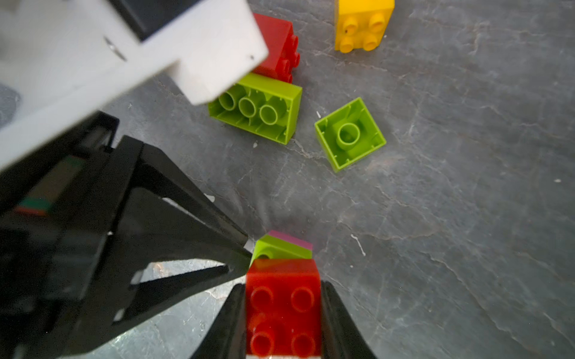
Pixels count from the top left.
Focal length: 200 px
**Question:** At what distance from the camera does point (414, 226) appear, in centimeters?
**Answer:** 13.4 centimeters.

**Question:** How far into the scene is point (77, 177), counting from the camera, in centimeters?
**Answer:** 6.5 centimeters.

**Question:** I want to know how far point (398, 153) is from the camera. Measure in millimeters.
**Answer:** 140 millimeters.

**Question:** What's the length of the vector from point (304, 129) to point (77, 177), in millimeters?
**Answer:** 126 millimeters.

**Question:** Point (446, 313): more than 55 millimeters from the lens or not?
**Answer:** Yes.

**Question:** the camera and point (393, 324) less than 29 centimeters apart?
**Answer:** Yes.

